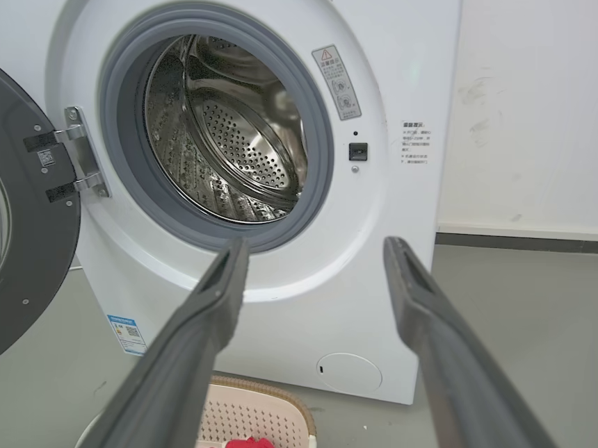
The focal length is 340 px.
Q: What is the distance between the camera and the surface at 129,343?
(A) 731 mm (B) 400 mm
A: (A)
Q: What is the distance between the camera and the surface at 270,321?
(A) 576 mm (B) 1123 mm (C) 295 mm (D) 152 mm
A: (A)
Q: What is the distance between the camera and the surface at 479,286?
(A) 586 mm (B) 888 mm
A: (B)
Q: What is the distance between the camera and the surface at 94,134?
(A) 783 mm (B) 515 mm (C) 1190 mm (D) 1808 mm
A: (B)
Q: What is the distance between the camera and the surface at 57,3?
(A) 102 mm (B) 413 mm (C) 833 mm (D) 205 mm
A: (B)
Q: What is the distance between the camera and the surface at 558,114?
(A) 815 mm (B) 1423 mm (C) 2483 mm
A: (A)
